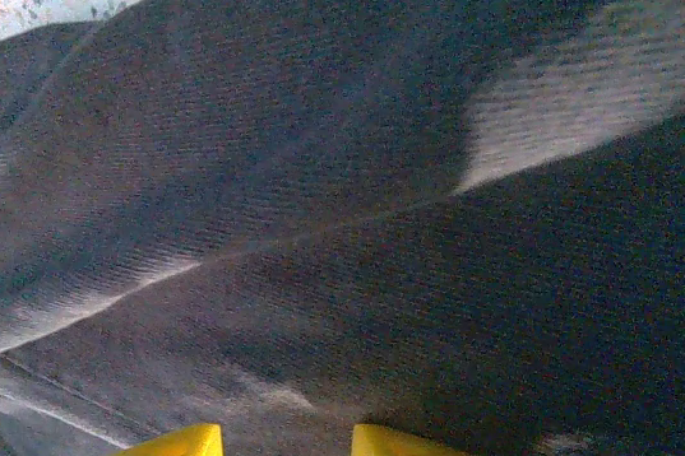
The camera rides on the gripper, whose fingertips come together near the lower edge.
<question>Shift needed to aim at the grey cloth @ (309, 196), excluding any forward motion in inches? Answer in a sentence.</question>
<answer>Move 0.1 inches to the right and 1.9 inches up.</answer>
